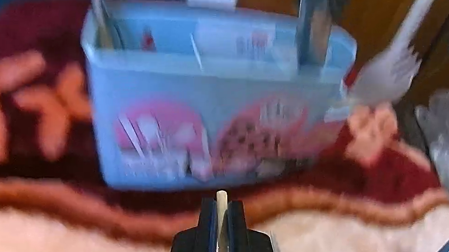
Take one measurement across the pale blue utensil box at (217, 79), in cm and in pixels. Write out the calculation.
Real size ≈ 13.0 cm
Opposite edges: (213, 188), (220, 9)
Apparent size = sqrt((220 - 213)^2 + (188 - 9)^2) = 179 px
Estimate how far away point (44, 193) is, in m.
0.17
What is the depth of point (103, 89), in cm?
13.1
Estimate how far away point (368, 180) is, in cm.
25.4
